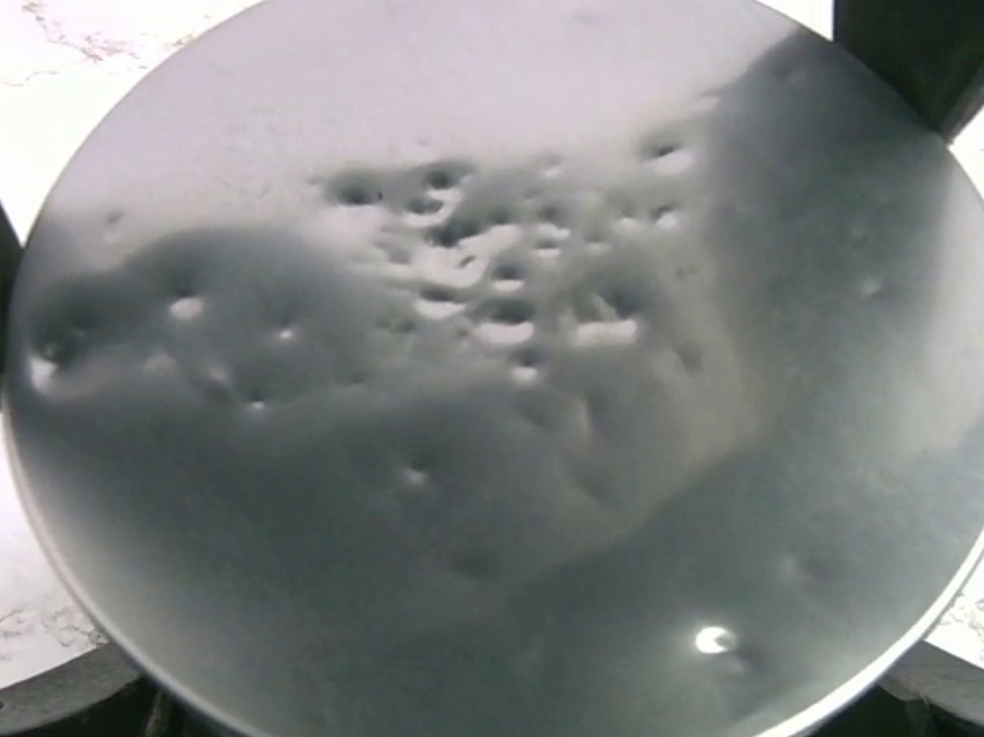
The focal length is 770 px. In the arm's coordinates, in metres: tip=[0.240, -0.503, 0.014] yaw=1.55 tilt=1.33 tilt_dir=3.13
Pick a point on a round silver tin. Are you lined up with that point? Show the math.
Round silver tin: pixel (512, 391)
Going straight down, the gripper lands at: (524, 567)
Error right in the image ≈ 0.002 m
Error up in the image ≈ -0.015 m (measured parallel to the ground, though from here the point appears above the landing spot)
Image right, in the arm's axes = (cos(yaw), sin(yaw)) = (cos(1.55), sin(1.55)) = (0.021, 1.000)
Image up, in the arm's axes = (-sin(yaw), cos(yaw)) = (-1.000, 0.021)
Move = error right · image right + error up · image up = 0.002 · (0.021, 1.000) + (-0.015) · (-1.000, 0.021) = (0.015, 0.002) m
Goal = tip + move = (0.240, -0.503) + (0.015, 0.002) = (0.255, -0.501) m
Distance to move = √(0.015² + 0.002²) = 0.015 m
Lined up (within 0.02 m)? 0.015 < 0.02, so yes
